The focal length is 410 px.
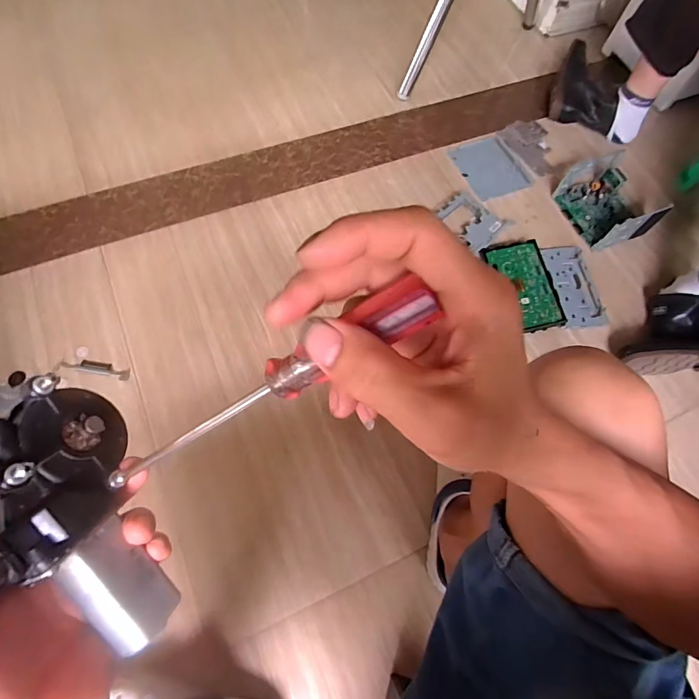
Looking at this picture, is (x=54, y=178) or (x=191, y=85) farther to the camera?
(x=191, y=85)

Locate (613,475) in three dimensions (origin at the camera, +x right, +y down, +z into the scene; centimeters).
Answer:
(13.5, 6.5, 21.1)

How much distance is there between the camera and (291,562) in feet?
2.18

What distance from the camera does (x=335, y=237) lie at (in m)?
0.15

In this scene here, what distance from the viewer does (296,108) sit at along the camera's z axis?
1071 millimetres

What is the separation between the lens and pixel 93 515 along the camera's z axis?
0.698 feet

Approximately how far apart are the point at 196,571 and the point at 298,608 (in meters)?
0.17

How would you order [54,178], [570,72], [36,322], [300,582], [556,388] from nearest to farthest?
[556,388] → [300,582] → [36,322] → [54,178] → [570,72]

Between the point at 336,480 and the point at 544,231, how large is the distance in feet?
2.38

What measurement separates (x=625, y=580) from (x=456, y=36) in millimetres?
1363

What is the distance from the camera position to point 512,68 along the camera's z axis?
1165 mm

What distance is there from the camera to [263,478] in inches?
27.91

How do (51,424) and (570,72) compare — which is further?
(570,72)

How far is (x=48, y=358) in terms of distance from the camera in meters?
0.77

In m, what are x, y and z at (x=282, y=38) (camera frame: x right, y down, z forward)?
(-0.193, -0.896, 1.189)

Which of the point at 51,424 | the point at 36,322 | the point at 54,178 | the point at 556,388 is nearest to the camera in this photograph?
the point at 51,424

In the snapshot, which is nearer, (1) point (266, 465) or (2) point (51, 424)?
(2) point (51, 424)

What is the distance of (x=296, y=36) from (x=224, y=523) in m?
1.30

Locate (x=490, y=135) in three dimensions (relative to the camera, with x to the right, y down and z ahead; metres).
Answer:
(0.361, -0.550, 1.060)

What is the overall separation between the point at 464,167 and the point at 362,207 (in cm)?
26.7

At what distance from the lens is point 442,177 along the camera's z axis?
96.4 cm

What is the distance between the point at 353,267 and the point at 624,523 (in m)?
0.20

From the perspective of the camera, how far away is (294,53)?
1.17 m
